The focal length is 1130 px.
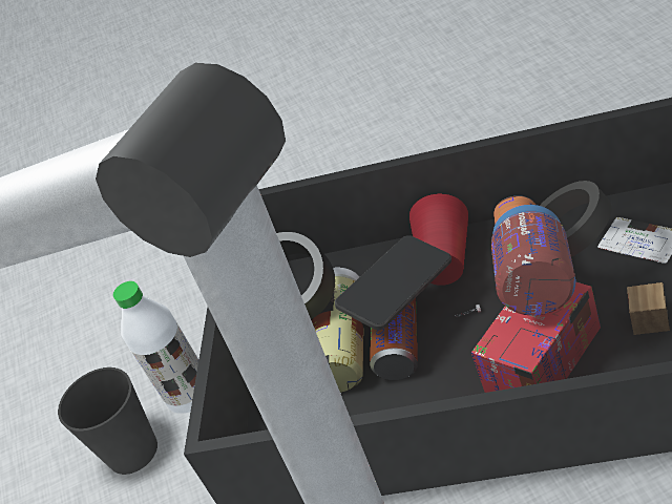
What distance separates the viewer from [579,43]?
5.365 feet

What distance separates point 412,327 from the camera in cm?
127.9

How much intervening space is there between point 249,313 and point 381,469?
23.52 inches

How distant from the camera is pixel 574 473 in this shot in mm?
1124

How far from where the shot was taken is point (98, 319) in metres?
1.522

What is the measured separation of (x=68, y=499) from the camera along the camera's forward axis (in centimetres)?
130.6

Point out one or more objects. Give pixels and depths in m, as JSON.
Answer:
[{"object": "cube", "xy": [648, 309], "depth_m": 1.191}, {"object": "jar", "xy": [531, 260], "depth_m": 1.120}, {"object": "cup", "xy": [442, 230], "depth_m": 1.337}]

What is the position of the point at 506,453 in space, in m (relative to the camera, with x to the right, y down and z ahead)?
(0.169, 0.200, 1.118)

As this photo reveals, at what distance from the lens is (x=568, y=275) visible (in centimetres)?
112.9

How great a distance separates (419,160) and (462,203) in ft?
0.255

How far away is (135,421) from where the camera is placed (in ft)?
4.150

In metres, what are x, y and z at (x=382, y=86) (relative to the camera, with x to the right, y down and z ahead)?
(0.071, -0.251, 1.710)

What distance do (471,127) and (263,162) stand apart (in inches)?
41.87

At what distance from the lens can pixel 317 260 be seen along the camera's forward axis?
4.171 ft

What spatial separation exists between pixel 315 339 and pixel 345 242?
82.6cm
